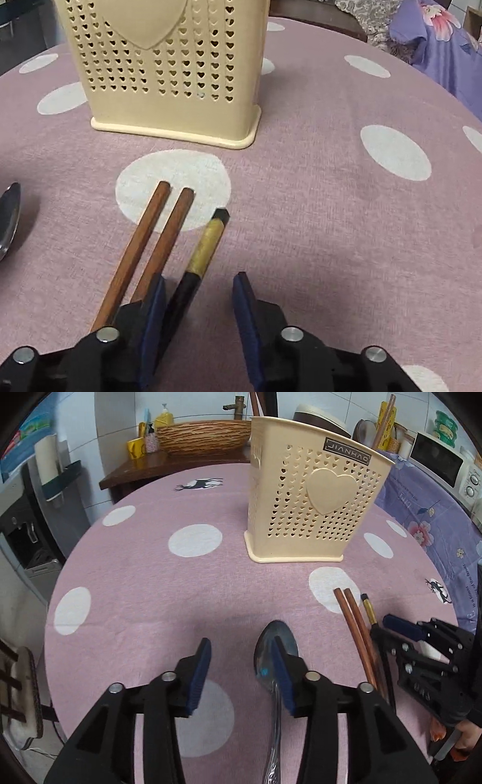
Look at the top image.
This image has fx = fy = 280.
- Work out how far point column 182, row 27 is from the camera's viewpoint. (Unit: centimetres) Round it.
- 13 centimetres.
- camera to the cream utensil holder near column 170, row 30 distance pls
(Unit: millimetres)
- 135 millimetres.
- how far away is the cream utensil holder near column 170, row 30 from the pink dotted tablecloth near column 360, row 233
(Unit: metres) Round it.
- 0.16 metres.
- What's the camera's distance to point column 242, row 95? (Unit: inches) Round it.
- 7 inches.
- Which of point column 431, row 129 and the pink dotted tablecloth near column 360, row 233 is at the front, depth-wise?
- The pink dotted tablecloth near column 360, row 233.
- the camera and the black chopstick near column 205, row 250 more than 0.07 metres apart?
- Yep.
